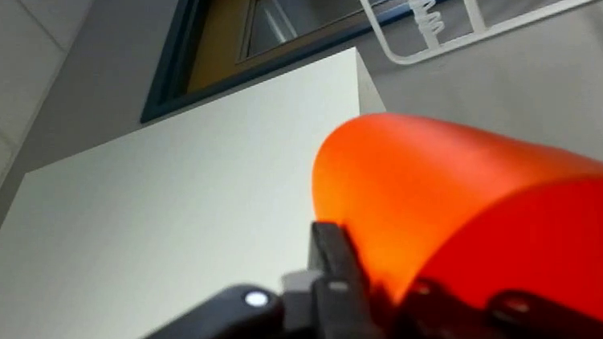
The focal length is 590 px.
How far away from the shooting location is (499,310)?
0.123 meters

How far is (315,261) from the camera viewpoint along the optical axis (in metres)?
0.155

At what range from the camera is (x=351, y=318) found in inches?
4.50

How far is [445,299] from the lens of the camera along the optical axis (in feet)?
0.411

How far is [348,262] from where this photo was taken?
0.468ft

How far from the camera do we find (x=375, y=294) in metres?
0.138

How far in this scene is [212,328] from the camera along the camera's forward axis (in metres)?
0.108
